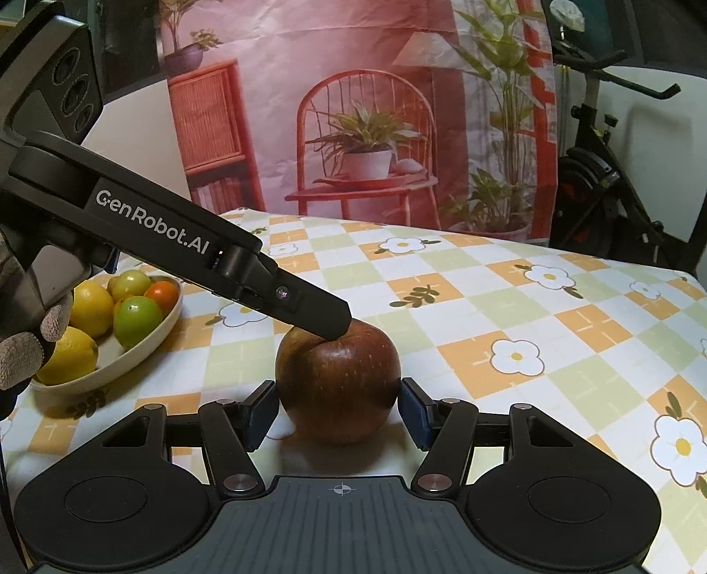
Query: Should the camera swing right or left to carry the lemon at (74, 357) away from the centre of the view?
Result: right
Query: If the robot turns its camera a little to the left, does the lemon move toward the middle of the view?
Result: yes
